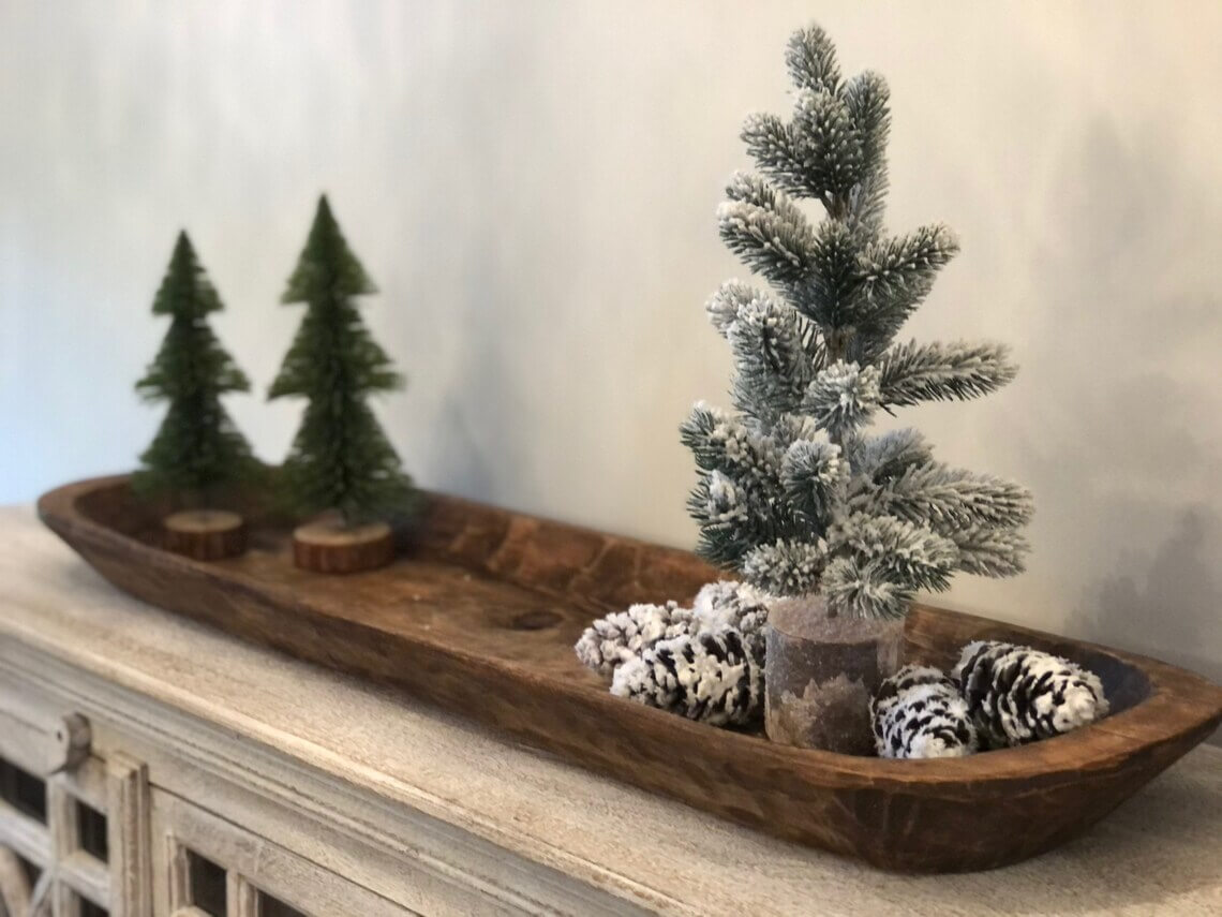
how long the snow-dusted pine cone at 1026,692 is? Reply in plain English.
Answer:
It comes to about 3.1 inches.
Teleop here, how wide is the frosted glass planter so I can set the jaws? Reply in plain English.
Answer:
Around 3.0 inches across.
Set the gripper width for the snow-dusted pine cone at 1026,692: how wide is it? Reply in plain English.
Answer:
Maybe 1.9 inches.
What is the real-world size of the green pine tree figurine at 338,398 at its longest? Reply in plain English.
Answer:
I'd put the green pine tree figurine at 338,398 at 10.3 inches.
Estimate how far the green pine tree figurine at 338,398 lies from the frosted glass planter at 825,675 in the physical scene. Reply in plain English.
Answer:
My estimate is 20.1 inches.
